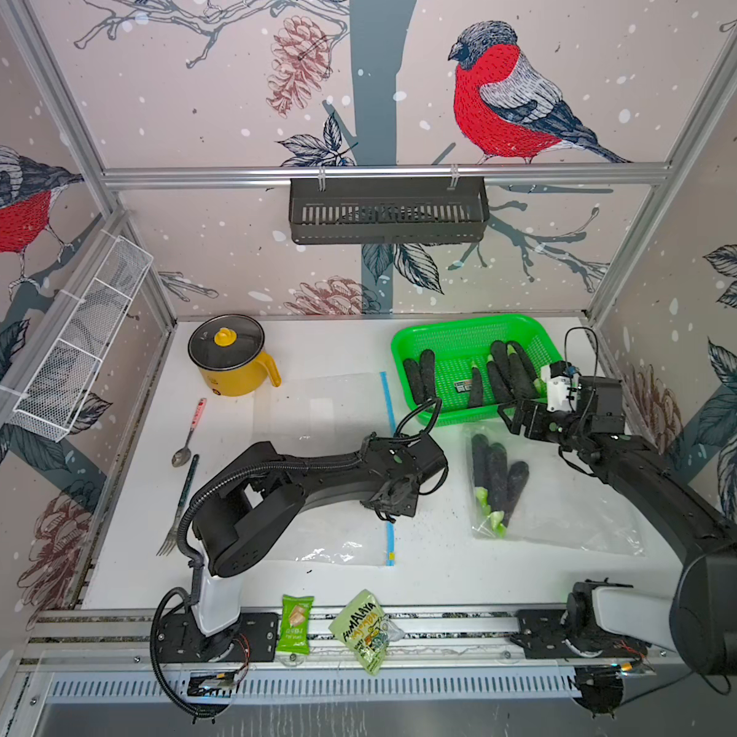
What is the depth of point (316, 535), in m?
0.855
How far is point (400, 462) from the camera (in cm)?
66.6
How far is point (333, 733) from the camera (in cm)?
66.9
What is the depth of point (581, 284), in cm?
120.5
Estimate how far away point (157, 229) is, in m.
1.071
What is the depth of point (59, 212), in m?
0.849
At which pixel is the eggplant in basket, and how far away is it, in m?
(525, 380), 1.027 m
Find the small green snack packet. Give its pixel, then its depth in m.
(295, 637), 0.735 m
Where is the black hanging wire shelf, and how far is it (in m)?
(355, 212), 1.083 m
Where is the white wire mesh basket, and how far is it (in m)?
(61, 378), 0.828 m
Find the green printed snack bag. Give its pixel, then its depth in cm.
(362, 623), 75.2 cm
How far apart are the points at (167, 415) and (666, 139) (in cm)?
123.0
